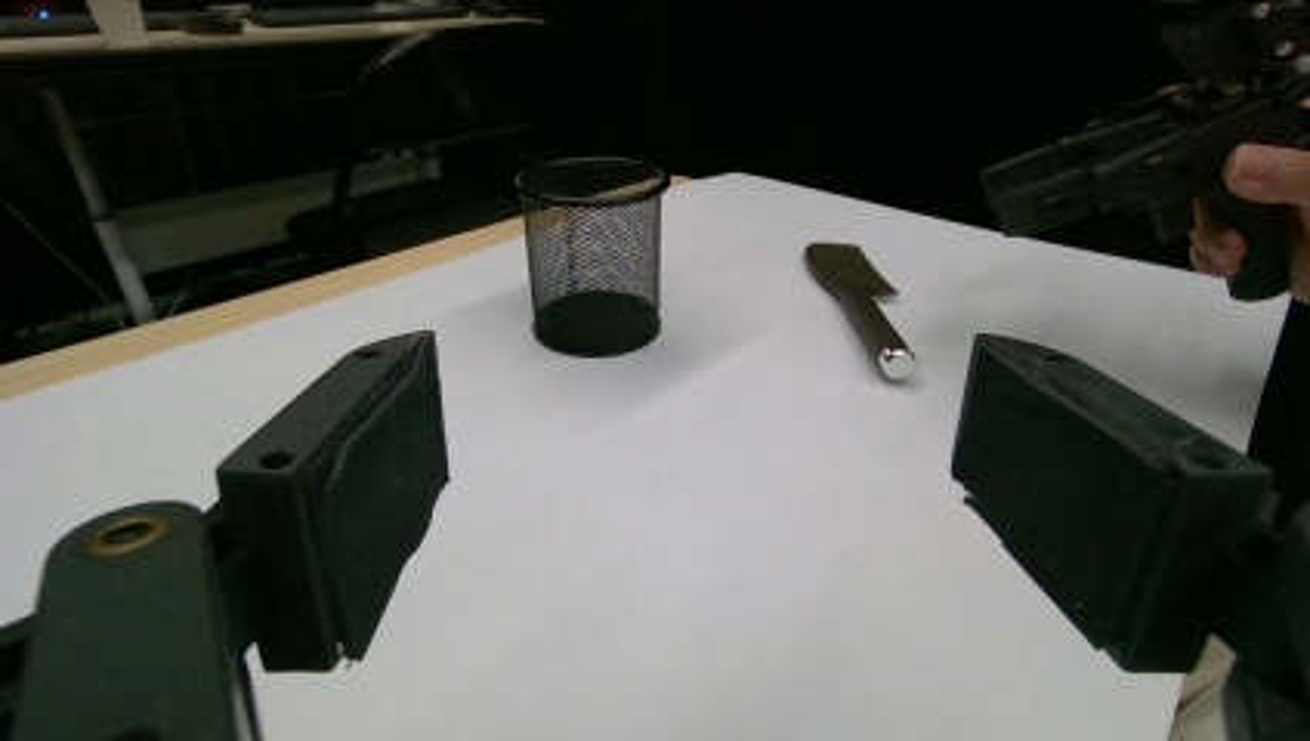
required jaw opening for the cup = 8 centimeters
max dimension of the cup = 12 centimeters
